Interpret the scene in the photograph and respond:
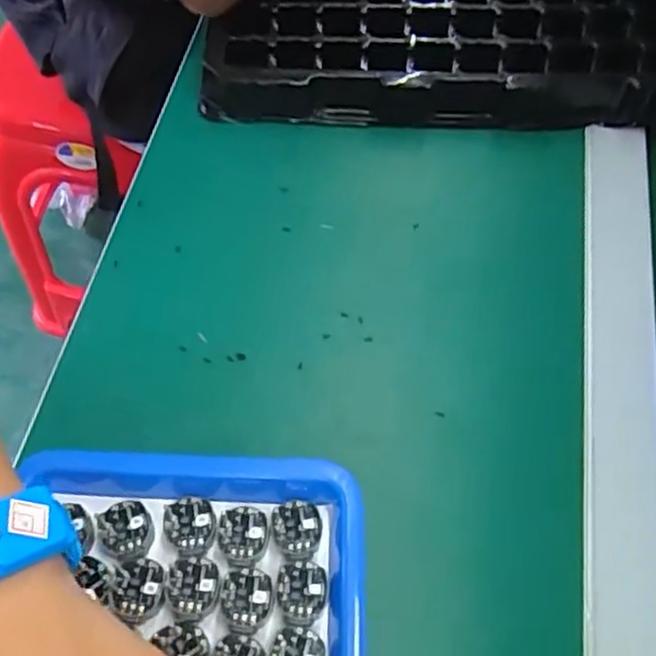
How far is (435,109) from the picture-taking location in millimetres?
479

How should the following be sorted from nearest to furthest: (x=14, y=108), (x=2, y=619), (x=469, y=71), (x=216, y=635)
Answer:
(x=2, y=619), (x=216, y=635), (x=469, y=71), (x=14, y=108)

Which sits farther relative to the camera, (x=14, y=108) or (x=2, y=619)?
(x=14, y=108)

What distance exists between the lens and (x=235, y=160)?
0.46 metres

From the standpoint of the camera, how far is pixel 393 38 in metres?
0.49

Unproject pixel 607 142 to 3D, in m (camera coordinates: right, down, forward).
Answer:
(0.194, -0.129, 0.486)

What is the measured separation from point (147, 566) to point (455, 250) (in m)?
0.27

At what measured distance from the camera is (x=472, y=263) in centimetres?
44.5

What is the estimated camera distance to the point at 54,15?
64.7cm

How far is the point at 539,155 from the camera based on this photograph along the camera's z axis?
482 millimetres

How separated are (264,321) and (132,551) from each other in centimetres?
15.1

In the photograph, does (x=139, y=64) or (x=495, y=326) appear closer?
(x=495, y=326)

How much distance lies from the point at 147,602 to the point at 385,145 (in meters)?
0.33

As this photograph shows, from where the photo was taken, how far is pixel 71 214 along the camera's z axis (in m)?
1.26

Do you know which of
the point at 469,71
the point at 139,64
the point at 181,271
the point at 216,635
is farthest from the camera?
the point at 139,64

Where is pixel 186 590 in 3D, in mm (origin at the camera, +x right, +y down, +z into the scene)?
(-67, 124, 314)

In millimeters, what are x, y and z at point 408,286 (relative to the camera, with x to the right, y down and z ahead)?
(50, -26, 426)

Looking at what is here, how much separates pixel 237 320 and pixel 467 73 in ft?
0.76

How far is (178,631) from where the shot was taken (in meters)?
0.30

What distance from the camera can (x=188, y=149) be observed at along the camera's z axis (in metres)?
0.47

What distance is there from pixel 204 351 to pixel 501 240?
210mm

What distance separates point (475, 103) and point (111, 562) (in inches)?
14.68

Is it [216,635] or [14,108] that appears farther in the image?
[14,108]
